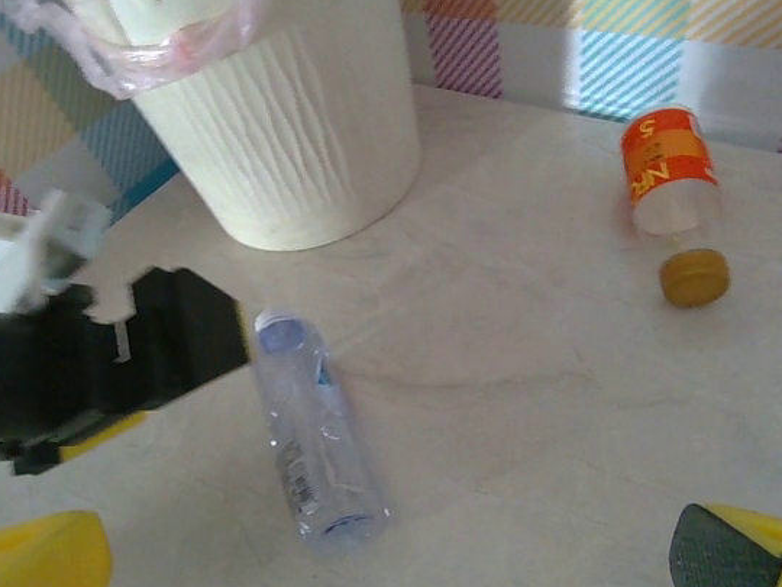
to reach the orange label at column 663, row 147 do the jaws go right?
yes

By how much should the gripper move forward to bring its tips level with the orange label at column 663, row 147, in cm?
roughly 35.1 cm

